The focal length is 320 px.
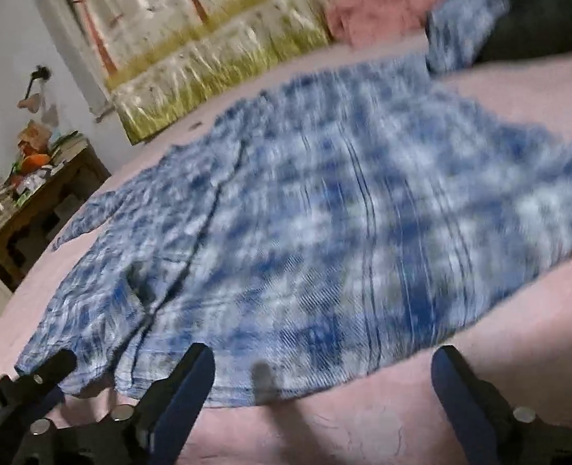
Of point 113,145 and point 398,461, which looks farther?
point 113,145

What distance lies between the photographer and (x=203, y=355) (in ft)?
0.351

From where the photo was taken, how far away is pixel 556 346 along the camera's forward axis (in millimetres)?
82

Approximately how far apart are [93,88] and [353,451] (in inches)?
85.40

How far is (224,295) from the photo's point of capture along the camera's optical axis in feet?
0.593

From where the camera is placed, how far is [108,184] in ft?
3.799

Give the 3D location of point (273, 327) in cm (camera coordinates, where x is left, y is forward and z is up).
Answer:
(0.6, 14.4, -4.4)

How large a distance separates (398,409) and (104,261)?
1.304 ft

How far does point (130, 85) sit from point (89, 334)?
1548 mm

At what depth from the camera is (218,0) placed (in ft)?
3.865

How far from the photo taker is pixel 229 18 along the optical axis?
1235 millimetres

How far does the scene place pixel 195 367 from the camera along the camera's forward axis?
9.9cm

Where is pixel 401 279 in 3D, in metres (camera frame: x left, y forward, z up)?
(-0.047, 0.123, -0.019)

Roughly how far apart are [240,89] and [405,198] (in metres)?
1.244

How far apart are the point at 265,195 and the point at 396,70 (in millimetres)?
364

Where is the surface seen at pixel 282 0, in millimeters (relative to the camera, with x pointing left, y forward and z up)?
(44, 1119, 1008)

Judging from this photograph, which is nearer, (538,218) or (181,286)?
(538,218)

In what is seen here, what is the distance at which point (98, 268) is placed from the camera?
14.45 inches

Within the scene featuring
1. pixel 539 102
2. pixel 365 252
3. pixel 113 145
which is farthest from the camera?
pixel 113 145

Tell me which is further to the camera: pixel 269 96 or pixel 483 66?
pixel 269 96

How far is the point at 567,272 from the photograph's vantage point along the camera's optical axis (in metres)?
0.096

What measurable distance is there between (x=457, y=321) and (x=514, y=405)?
42 millimetres

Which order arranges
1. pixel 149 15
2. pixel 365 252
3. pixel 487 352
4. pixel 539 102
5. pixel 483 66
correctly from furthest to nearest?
pixel 149 15 → pixel 483 66 → pixel 539 102 → pixel 365 252 → pixel 487 352
